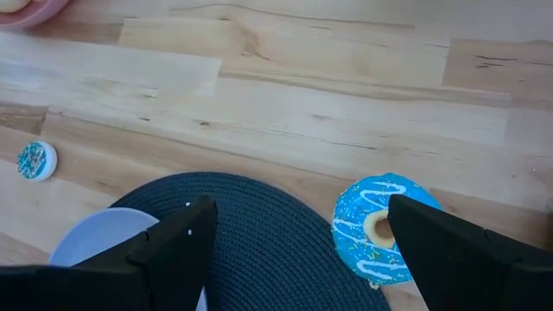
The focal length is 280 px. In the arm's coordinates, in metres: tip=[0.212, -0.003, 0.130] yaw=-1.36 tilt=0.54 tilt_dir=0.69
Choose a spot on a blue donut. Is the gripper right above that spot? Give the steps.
Blue donut: at (377, 263)
Spot straight below the gripper: (331, 195)
Offset right in the picture: about 0.035 m
Offset up in the picture: about -0.048 m
Picture right, in the arm's axes = (cos(yaw), sin(yaw)) = (cos(-1.36), sin(-1.36)) = (0.209, -0.978)
Picture up, in the arm's axes = (-sin(yaw), cos(yaw)) = (0.978, 0.209)
Move = offset right * picture right + offset up * picture up = 0.035 * (0.209, -0.978) + (-0.048) * (0.978, 0.209) = (-0.040, -0.044) m
New position = tip + move = (0.212, -0.003) + (-0.040, -0.044) = (0.172, -0.047) m
Distance to move = sqrt((-0.040)^2 + (-0.044)^2) = 0.059 m
Lined up (within 0.02 m)? 0.059 >= 0.02, so no
